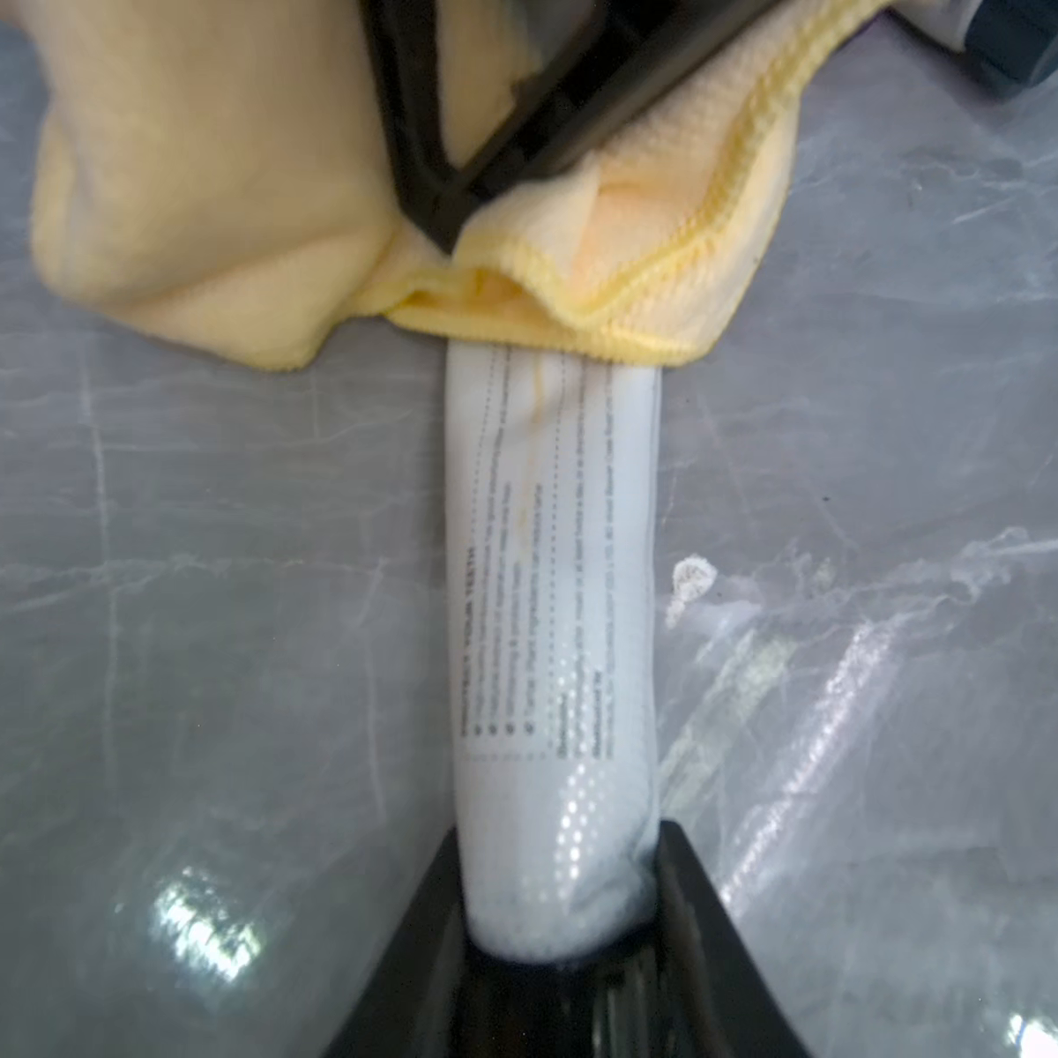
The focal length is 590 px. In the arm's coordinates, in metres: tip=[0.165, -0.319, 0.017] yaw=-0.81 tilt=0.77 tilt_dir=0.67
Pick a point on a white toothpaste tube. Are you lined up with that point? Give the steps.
White toothpaste tube: at (555, 597)
Where the gripper would land, going straight down: (566, 854)
Gap right in the image ≈ -0.003 m
Gap up in the image ≈ 0.036 m
Image right, in the arm's axes = (cos(yaw), sin(yaw)) = (cos(-0.81), sin(-0.81)) = (0.689, -0.724)
Image up, in the arm's axes = (-sin(yaw), cos(yaw)) = (0.724, 0.689)
Move = gap right × image right + gap up × image up = -0.003 × (0.689, -0.724) + 0.036 × (0.724, 0.689) = (0.024, 0.027) m
Target = tip + move = (0.165, -0.319) + (0.024, 0.027) = (0.189, -0.292) m
Length of the move = √(0.024² + 0.027²) = 0.036 m
Lined up (within 0.02 m)? 0.036 ≥ 0.02, so no
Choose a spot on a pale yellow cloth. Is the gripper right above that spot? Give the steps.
Pale yellow cloth: at (215, 209)
Where the gripper would land, going straight down: (566, 854)
Gap right in the image ≈ -0.054 m
Gap up in the image ≈ 0.086 m
Image right, in the arm's axes = (cos(yaw), sin(yaw)) = (cos(-0.81), sin(-0.81)) = (0.689, -0.724)
Image up, in the arm's axes = (-sin(yaw), cos(yaw)) = (0.724, 0.689)
Move = gap right × image right + gap up × image up = -0.054 × (0.689, -0.724) + 0.086 × (0.724, 0.689) = (0.025, 0.098) m
Target = tip + move = (0.165, -0.319) + (0.025, 0.098) = (0.190, -0.221) m
Length of the move = √(0.025² + 0.098²) = 0.101 m
Lined up (within 0.02 m)? 0.101 ≥ 0.02, so no
